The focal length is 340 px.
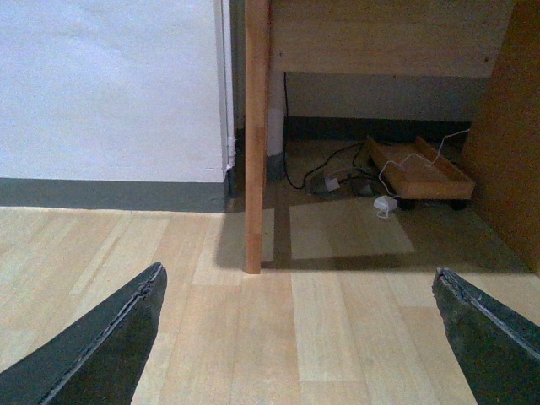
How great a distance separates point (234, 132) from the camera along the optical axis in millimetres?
982

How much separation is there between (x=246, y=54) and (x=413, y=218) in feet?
2.495

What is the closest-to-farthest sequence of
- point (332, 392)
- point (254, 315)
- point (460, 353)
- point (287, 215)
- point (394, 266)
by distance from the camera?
point (460, 353), point (332, 392), point (254, 315), point (394, 266), point (287, 215)

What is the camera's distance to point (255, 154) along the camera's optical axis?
693mm

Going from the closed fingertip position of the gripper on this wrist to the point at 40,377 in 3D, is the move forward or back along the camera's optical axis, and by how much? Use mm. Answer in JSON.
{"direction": "back", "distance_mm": 43}

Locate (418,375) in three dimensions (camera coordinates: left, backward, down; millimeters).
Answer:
(-275, -618, 311)

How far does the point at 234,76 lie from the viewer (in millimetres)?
927

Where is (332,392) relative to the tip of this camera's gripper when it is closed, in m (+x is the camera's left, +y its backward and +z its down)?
(-0.102, -0.486, 0.305)

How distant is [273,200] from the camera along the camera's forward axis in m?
1.145

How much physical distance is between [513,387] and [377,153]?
1.288 meters

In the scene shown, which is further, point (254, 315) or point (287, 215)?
point (287, 215)

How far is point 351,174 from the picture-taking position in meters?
1.295

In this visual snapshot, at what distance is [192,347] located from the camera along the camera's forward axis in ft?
2.178

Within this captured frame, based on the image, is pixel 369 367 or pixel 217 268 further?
pixel 217 268

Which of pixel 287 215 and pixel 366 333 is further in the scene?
pixel 287 215

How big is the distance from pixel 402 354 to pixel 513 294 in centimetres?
38.0

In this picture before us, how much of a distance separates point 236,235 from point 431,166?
2.471 ft

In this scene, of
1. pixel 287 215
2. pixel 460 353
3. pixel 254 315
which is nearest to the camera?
pixel 460 353

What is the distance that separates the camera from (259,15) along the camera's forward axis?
0.577 m

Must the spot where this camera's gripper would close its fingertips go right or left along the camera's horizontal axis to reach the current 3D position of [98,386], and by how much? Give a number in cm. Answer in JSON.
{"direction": "left", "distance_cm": 4.4}

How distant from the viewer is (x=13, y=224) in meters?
1.001

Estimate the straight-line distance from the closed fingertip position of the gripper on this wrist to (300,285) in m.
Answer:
0.737

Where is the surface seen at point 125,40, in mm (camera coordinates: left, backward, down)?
(359, -831, -414)

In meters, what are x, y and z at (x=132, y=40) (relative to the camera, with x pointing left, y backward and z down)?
(0.341, -0.832, -0.415)

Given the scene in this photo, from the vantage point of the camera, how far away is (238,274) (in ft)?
2.774

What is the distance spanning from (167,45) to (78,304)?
2.147ft

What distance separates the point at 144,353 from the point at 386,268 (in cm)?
86.8
